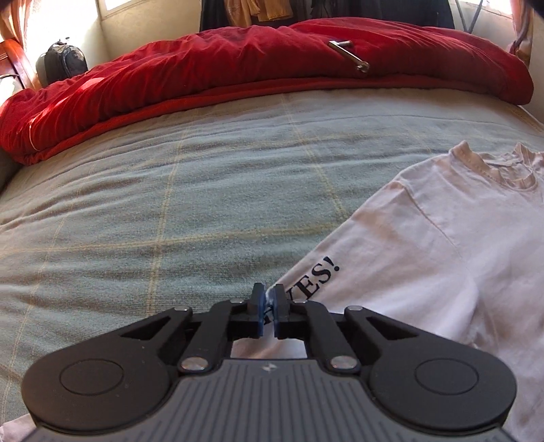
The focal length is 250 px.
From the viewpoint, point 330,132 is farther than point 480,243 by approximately 14.9 cm.
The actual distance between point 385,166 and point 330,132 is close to 9.5 cm.
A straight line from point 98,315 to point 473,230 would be 32.3 cm long.
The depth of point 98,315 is 15.8 cm.
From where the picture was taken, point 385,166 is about 24.9 cm away.
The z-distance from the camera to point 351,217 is 20.4 cm.
